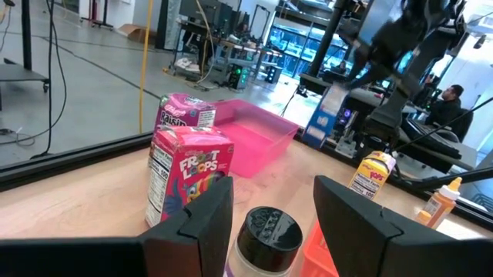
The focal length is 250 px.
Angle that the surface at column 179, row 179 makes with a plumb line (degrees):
2
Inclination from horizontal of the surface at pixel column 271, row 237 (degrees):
7
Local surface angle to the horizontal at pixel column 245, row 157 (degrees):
84
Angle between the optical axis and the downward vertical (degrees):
69
